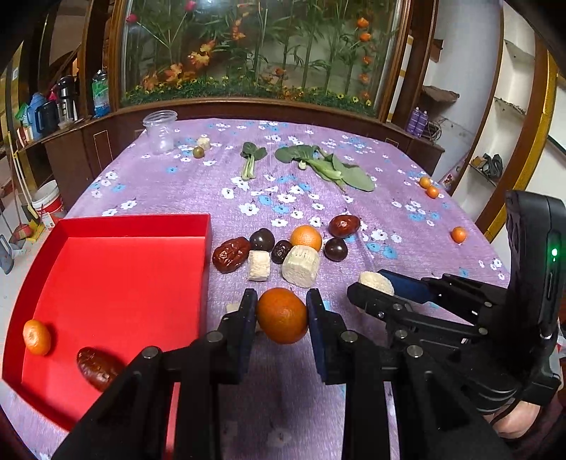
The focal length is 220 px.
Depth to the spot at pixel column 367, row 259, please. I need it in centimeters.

Looks like 24.7 cm.

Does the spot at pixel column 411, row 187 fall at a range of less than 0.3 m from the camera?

No.

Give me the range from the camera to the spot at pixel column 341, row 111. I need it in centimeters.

120.1 cm, roughly.

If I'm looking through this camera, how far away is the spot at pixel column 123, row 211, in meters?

Roughly 0.254 m from the viewpoint.

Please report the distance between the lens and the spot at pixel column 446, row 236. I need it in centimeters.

Maybe 32.9 cm.

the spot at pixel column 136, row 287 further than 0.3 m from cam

No.

